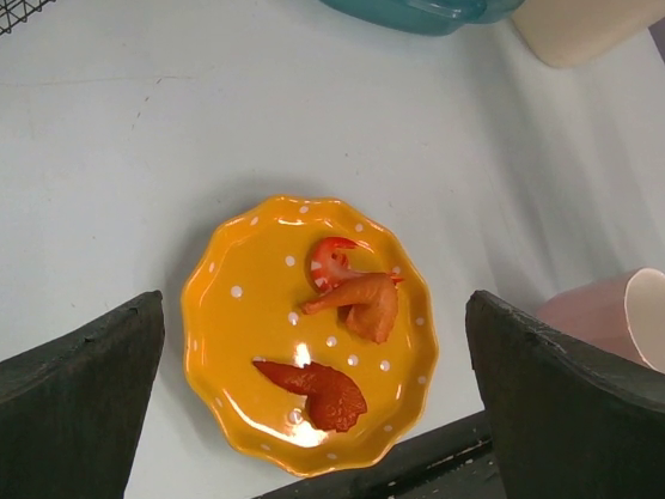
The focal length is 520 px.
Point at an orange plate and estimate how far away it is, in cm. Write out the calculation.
Position in the image: (246, 290)
Opposite edges: (304, 199), (315, 474)
Size in the image = √((315 − 304)² + (474 − 199)²) = 275 px
Actual size ≈ 19.3 cm
Depth = focal length × actual size ÷ size in the image = 520 × 19.3 ÷ 275 = 36.5 cm
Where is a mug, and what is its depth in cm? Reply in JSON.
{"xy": [645, 298], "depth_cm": 41.1}
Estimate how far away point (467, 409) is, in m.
0.424
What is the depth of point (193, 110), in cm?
39.7
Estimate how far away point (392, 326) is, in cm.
38.8
